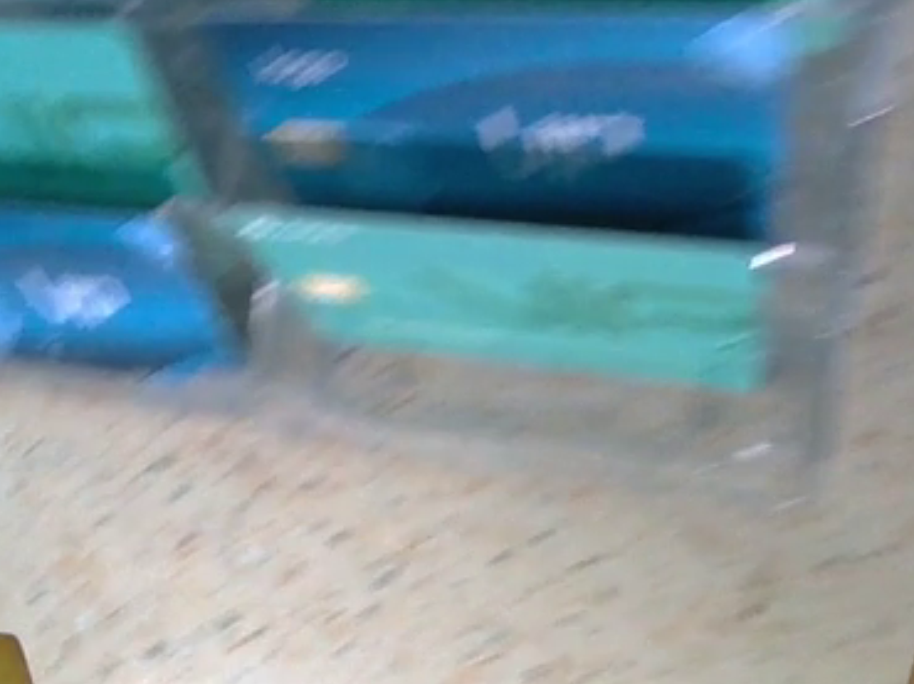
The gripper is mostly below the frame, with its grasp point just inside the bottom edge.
gripper has to go left to reach the teal card at (584, 302)? no
In this image, is the blue VIP card at (100, 290) less than 9 in from the tips of the fingers? yes
How much further along its pointing direction must the tool tip go to reach the level of the teal card at (584, 302)? Answer in inches. Leave out the unit. 3.0
